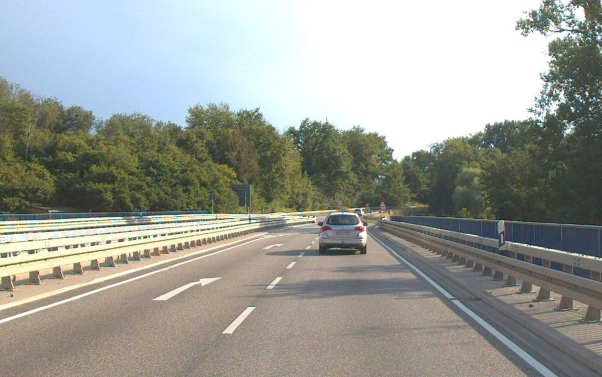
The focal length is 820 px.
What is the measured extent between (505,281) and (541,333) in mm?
5809

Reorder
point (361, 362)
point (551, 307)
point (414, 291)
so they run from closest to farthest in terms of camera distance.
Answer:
point (361, 362)
point (551, 307)
point (414, 291)

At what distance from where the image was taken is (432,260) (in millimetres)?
23037

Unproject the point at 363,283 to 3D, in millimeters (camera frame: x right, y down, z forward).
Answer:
(1275, 1853, 16764)

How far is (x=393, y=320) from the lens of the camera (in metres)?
11.3

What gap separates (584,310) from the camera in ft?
36.8

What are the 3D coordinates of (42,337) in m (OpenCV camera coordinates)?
(-3.05, 1.68, 9.97)

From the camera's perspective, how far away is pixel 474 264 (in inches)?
788

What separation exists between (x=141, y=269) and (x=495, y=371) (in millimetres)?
13092

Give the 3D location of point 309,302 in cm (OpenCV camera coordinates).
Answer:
(15, 179, 1354)

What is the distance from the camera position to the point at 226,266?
21.2m

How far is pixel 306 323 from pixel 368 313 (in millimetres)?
1456

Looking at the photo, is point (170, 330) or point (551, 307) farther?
point (551, 307)

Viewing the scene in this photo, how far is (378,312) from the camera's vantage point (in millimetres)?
12155

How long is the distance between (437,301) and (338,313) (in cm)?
243

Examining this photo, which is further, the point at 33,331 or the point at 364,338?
the point at 33,331

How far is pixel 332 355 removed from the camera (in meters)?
8.76

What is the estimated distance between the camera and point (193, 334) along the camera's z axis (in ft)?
33.6

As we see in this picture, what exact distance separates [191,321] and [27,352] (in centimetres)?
277

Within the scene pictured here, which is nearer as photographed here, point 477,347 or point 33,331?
point 477,347

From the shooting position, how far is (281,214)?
7904cm

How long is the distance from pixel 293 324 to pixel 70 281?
6938 mm

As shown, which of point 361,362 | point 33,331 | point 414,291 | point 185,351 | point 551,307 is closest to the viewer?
point 361,362
